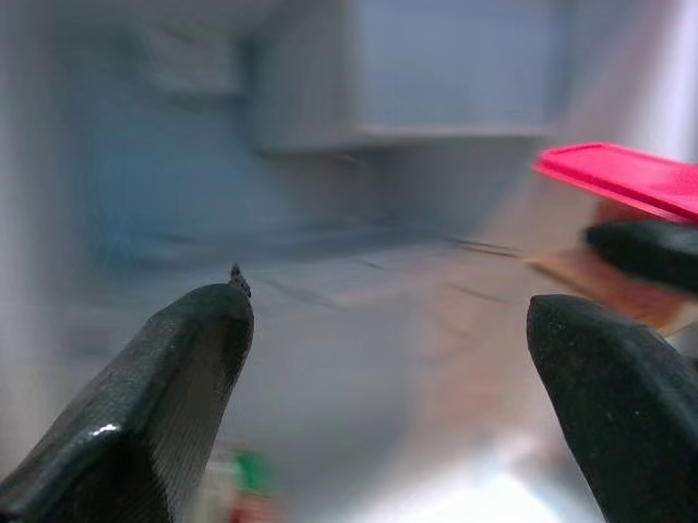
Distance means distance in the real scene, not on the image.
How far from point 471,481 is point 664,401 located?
355 millimetres

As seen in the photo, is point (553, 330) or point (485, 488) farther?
point (485, 488)

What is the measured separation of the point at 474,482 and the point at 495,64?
12.87 inches

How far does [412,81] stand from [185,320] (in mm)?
241

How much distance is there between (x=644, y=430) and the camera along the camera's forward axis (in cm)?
6.3

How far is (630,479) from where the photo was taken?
66 mm

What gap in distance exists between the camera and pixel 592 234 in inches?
7.04

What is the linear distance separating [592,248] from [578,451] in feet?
0.40

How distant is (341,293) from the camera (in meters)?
0.30

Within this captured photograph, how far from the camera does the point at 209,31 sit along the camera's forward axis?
37.5cm

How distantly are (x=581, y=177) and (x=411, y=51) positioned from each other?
0.13 m

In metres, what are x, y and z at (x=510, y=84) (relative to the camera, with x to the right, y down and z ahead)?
(0.111, -0.125, 0.306)

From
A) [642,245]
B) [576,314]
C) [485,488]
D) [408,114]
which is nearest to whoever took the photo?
[576,314]

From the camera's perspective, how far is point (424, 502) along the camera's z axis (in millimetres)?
347

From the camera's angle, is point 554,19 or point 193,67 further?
point 193,67

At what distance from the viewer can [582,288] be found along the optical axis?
18.3 cm

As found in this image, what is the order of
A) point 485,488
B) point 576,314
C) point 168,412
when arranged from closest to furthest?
1. point 168,412
2. point 576,314
3. point 485,488

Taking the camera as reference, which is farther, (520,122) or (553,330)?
(520,122)

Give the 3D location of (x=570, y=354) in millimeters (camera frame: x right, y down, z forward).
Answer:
(41, 18, 83)

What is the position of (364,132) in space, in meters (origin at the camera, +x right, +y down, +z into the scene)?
(0.007, -0.080, 0.270)

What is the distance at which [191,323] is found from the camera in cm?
7.2

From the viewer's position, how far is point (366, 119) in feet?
0.86

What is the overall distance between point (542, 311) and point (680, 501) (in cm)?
4.2
